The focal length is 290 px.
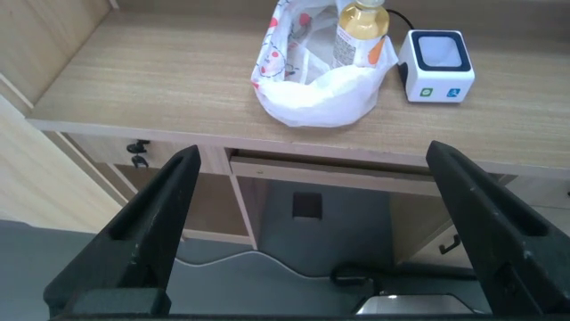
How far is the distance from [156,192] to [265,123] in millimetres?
376

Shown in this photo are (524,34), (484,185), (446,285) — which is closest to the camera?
(484,185)

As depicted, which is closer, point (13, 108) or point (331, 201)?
point (13, 108)

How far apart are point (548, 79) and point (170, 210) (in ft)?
2.323

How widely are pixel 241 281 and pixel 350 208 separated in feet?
1.615

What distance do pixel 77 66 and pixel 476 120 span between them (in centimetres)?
70.7

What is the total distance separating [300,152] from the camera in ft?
1.521

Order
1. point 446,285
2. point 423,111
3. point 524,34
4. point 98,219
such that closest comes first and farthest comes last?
point 423,111, point 524,34, point 98,219, point 446,285

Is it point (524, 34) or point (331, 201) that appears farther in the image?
point (331, 201)

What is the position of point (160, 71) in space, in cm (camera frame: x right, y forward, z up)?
(-22.6, 53.2, 17.3)

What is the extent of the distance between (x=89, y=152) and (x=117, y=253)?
1.954 ft

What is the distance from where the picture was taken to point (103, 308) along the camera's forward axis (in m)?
0.063

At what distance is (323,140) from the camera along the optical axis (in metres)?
0.452

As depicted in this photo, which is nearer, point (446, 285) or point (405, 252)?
point (405, 252)

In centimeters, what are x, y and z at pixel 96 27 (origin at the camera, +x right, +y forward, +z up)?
(-39.2, 60.6, 29.0)

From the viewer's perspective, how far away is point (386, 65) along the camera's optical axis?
1.558ft

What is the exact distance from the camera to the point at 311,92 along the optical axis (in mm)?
418

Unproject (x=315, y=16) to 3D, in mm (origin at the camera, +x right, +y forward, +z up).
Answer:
(63, 602, 309)

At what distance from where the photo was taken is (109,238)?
0.080 meters

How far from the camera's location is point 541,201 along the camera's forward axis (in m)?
0.536

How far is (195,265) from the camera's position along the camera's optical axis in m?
1.050

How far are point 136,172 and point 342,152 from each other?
1.724 feet

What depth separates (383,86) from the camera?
520 mm
